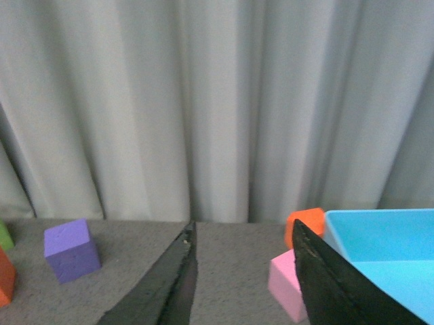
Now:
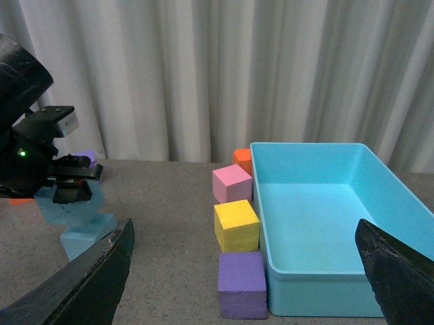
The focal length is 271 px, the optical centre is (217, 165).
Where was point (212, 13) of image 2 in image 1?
[259, 21]
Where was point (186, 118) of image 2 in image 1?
[217, 167]
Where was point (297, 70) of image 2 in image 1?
[379, 99]
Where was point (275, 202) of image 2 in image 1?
hidden
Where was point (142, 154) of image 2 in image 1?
[154, 213]
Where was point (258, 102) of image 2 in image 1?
[316, 142]
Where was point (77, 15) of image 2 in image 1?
[59, 26]
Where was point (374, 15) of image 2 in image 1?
out of view
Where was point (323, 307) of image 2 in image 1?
out of view
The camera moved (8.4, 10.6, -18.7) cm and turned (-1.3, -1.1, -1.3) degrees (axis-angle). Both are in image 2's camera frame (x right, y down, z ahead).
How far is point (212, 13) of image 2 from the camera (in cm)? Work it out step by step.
Same point in image 1: (259, 21)
Lens distortion: small
With the camera's turn undone = (259, 21) rotated by (1.3, 1.1, 1.3) degrees = (268, 14)
Disparity in x = 268 − 212 = 56 px
Pixels from centre = 268 − 217 = 51 px
Depth = (focal length × move right − pixels from centre × move ahead) ÷ disparity = (271 × 8.4 − 51 × (-18.7)) ÷ 56 = (2276.4 − (-953.7)) ÷ 56 = 3230.1 ÷ 56 = 57.7 cm
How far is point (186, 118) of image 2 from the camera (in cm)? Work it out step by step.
Same point in image 1: (217, 167)
Lens distortion: small
With the camera's turn undone = (217, 167) rotated by (1.3, 1.1, 1.3) degrees = (222, 161)
Disparity in y = 161 − 118 = 43 px
Pixels from centre = 161 − 165 = -4 px
Depth = (focal length × move down − pixels from centre × move ahead) ÷ disparity = (271 × 10.6 − (-4) × (-18.7)) ÷ 43 = (2872.6 − 74.8) ÷ 43 = 2797.8 ÷ 43 = 65.1 cm
